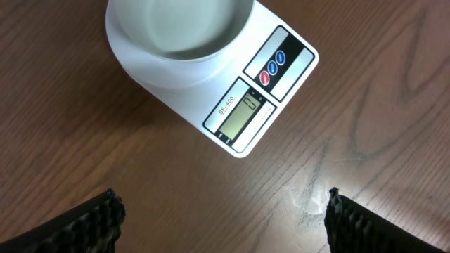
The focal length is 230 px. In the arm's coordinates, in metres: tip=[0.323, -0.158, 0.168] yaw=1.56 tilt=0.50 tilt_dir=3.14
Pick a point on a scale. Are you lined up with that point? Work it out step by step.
Scale: pixel (230, 91)
Going straight down, the gripper lands at: (226, 162)
Gap right in the image ≈ 0.004 m
Gap up in the image ≈ 0.080 m
Image right, in the arm's axes = (cos(yaw), sin(yaw)) = (cos(1.56), sin(1.56)) = (0.011, 1.000)
Image up, in the arm's axes = (-sin(yaw), cos(yaw)) = (-1.000, 0.011)
Move = gap right × image right + gap up × image up = 0.004 × (0.011, 1.000) + 0.080 × (-1.000, 0.011) = (-0.080, 0.005) m
Target = tip + move = (0.323, -0.158) + (-0.080, 0.005) = (0.243, -0.153) m
Length of the move = √((-0.080)² + 0.005²) = 0.080 m
Lined up (within 0.02 m)? 0.080 ≥ 0.02, so no
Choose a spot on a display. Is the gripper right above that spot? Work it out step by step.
Display: pixel (249, 105)
Going straight down, the gripper lands at: (226, 162)
Gap right in the image ≈ 0.025 m
Gap up in the image ≈ 0.065 m
Image right, in the arm's axes = (cos(yaw), sin(yaw)) = (cos(1.56), sin(1.56)) = (0.011, 1.000)
Image up, in the arm's axes = (-sin(yaw), cos(yaw)) = (-1.000, 0.011)
Move = gap right × image right + gap up × image up = 0.025 × (0.011, 1.000) + 0.065 × (-1.000, 0.011) = (-0.065, 0.026) m
Target = tip + move = (0.323, -0.158) + (-0.065, 0.026) = (0.258, -0.132) m
Length of the move = √((-0.065)² + 0.026²) = 0.070 m
Lined up (within 0.02 m)? 0.070 ≥ 0.02, so no
